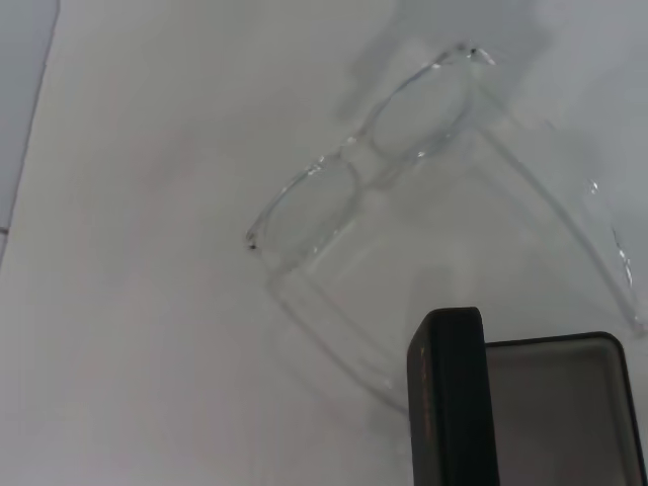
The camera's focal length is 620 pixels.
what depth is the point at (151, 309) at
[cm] I'd say 39.6 cm.
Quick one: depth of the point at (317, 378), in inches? The point at (317, 378) sits about 12.8 in away.
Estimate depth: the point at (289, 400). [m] Depth: 0.328 m.
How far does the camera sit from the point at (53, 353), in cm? Approximately 42.1 cm.
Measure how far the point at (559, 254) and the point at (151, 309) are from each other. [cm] Around 24.6 cm.
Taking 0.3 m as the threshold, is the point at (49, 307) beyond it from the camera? Yes.
